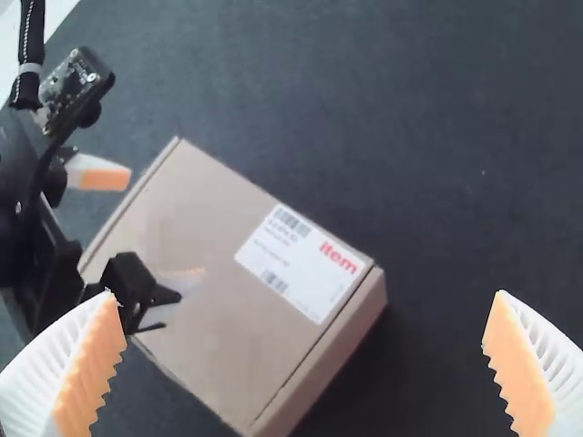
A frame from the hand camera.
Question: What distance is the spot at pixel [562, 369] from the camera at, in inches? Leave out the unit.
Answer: 3.8

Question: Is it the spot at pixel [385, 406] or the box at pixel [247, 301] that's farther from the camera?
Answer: spot at pixel [385, 406]

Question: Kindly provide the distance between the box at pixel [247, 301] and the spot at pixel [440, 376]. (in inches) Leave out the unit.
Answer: 6.0

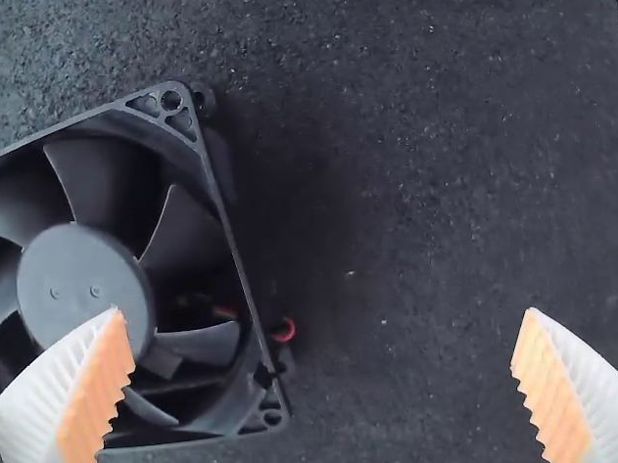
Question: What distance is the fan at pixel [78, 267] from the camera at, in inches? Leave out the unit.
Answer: 5.0

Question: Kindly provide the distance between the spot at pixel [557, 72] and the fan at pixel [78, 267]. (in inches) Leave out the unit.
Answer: 5.8

